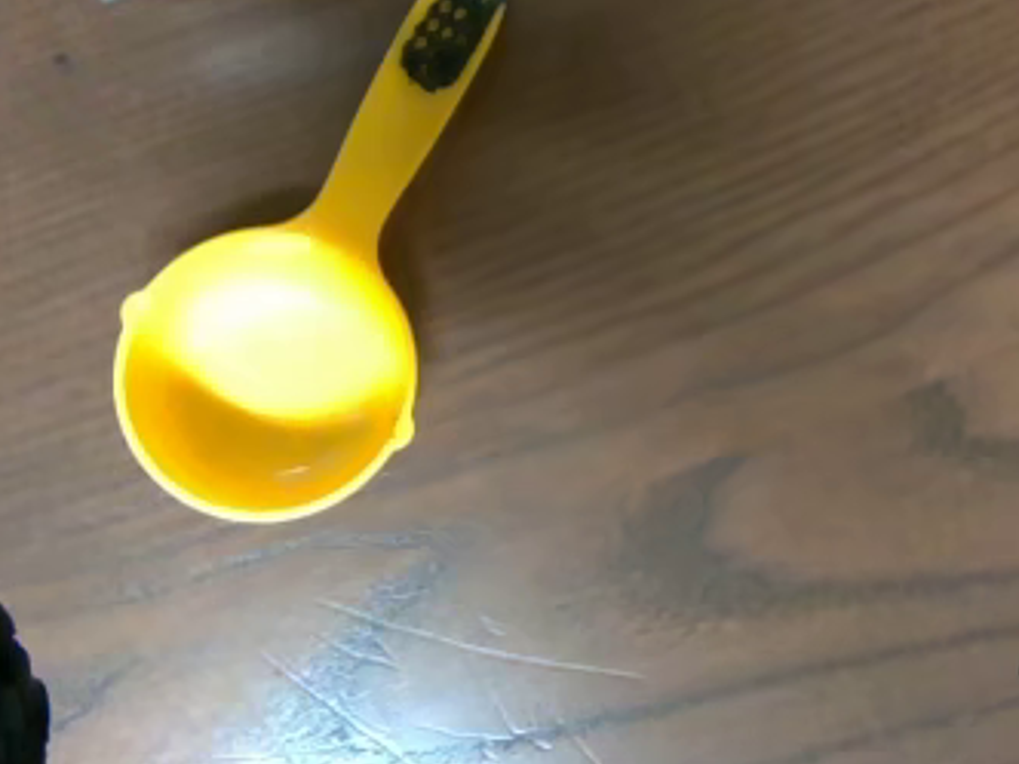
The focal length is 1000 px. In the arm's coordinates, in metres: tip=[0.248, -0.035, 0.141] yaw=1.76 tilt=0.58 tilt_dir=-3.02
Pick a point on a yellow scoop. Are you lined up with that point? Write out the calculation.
Yellow scoop: at (265, 378)
Going straight down, the gripper lands at: (470, 550)
Offset right in the picture ≈ -0.047 m
Offset up in the picture ≈ 0.040 m
Picture right, in the arm's axes = (cos(yaw), sin(yaw)) = (cos(1.76), sin(1.76)) = (-0.188, 0.982)
Picture up, in the arm's axes = (-sin(yaw), cos(yaw)) = (-0.982, -0.188)
Move = offset right * picture right + offset up * picture up = -0.047 * (-0.188, 0.982) + 0.040 * (-0.982, -0.188) = (-0.030, -0.054) m
New position = tip + move = (0.248, -0.035) + (-0.030, -0.054) = (0.218, -0.089) m
Length of the move = sqrt((-0.030)^2 + (-0.054)^2) = 0.062 m
Lined up (within 0.02 m)? 0.062 >= 0.02, so no
